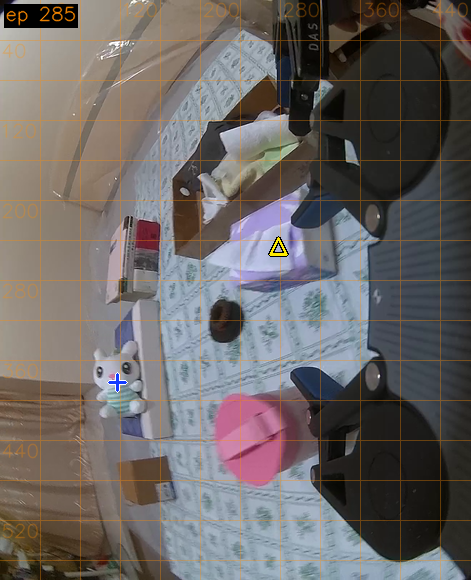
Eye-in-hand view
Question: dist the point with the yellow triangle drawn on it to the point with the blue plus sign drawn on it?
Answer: 19.5 inches.

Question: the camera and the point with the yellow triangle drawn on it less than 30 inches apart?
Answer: Yes.

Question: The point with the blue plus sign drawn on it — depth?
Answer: 22.7 inches.

